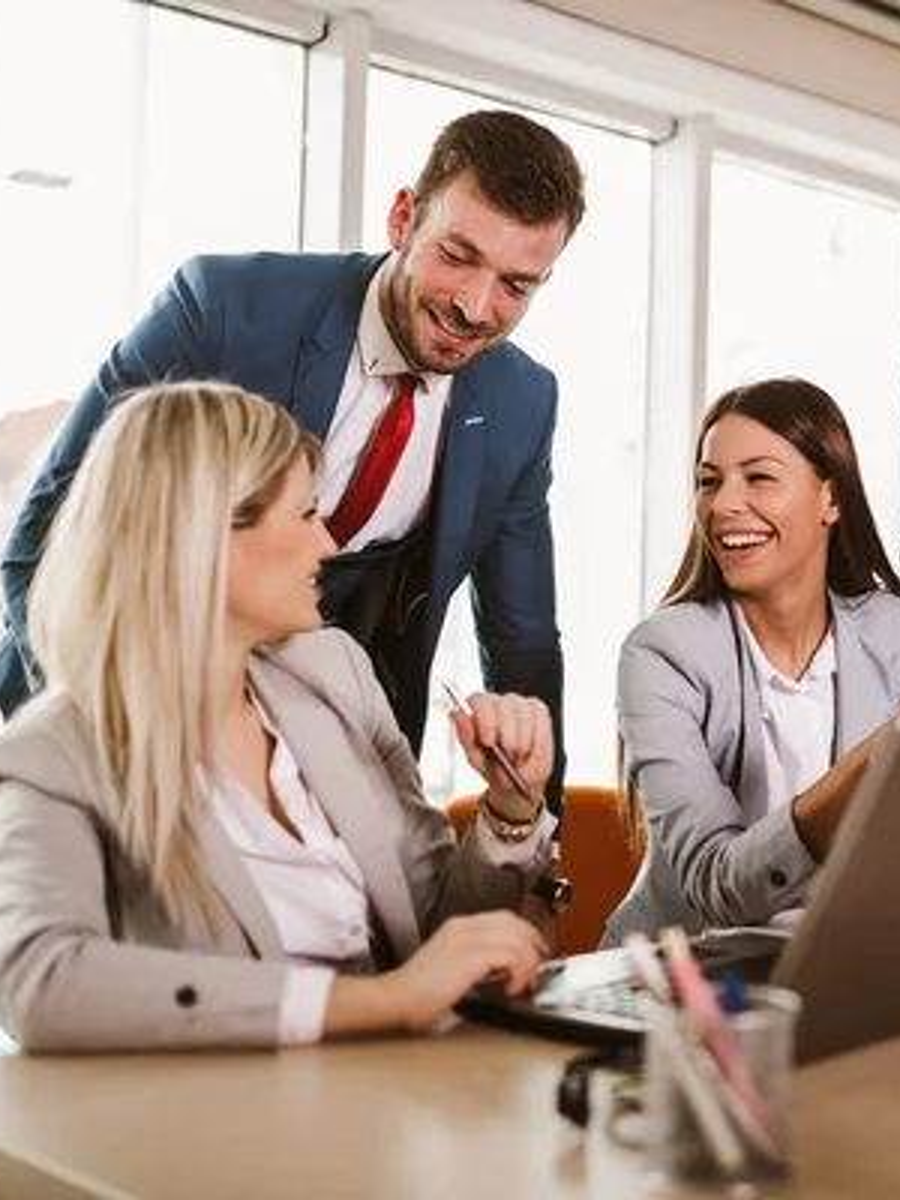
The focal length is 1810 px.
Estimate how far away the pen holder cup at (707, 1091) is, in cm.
96.0
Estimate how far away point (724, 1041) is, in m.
0.961
